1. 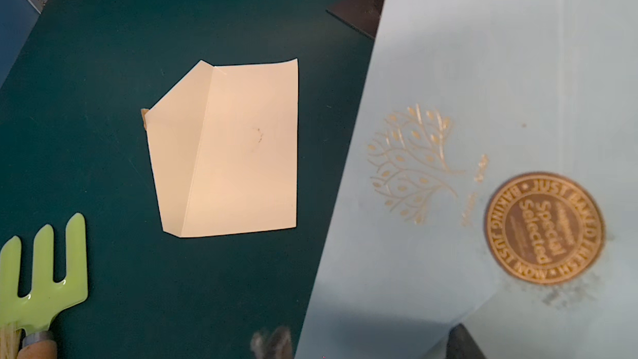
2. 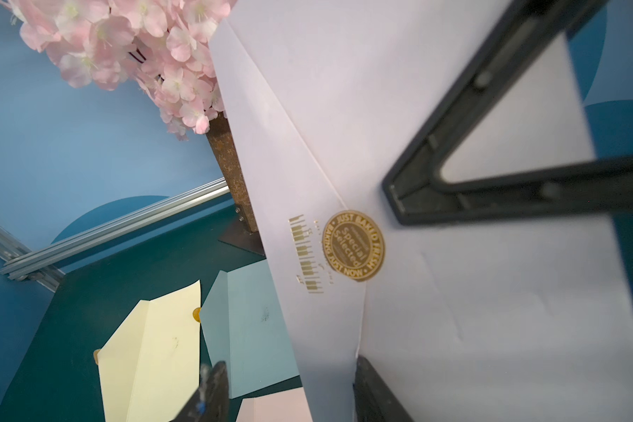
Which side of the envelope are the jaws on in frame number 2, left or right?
right
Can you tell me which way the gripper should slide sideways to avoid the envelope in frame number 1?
right
